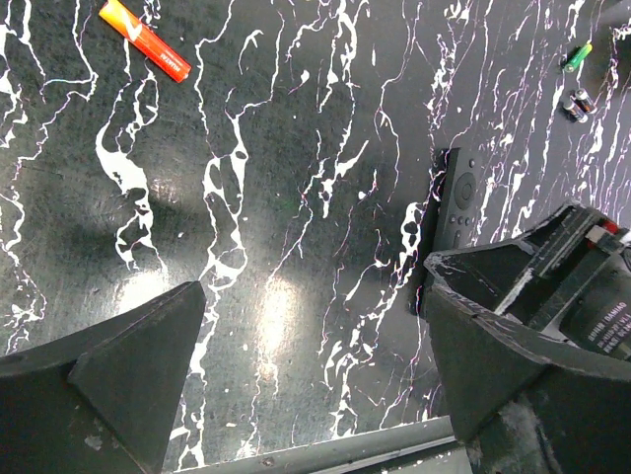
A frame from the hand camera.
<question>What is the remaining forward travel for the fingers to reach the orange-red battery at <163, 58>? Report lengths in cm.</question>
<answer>11cm</answer>
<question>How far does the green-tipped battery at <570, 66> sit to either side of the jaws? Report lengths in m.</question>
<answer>0.27m right</answer>
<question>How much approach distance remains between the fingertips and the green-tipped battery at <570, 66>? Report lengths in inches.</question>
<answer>13in</answer>
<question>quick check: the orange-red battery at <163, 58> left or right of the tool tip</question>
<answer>left</answer>
